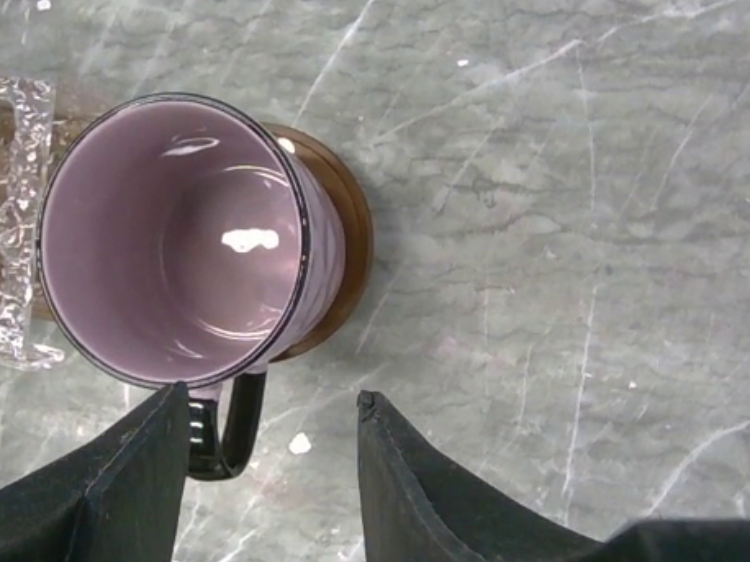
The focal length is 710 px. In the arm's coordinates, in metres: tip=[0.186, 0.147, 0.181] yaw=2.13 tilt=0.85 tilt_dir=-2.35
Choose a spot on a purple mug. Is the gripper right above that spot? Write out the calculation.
Purple mug: pixel (194, 241)
Spot straight below the gripper: (386, 336)
Error right in the picture ~ -0.075 m
Error up in the picture ~ 0.042 m
Picture right, in the arm's axes = (cos(yaw), sin(yaw)) = (cos(2.13), sin(2.13)) = (-0.531, 0.848)
Picture up, in the arm's axes = (-sin(yaw), cos(yaw)) = (-0.848, -0.531)
Move = error right * picture right + error up * picture up = -0.075 * (-0.531, 0.848) + 0.042 * (-0.848, -0.531) = (0.004, -0.086) m
Goal = tip + move = (0.186, 0.147) + (0.004, -0.086) = (0.190, 0.061) m
Distance to move = sqrt(0.004**2 + (-0.086)**2) = 0.086 m
Lined up (within 0.02 m)? 0.086 >= 0.02, so no
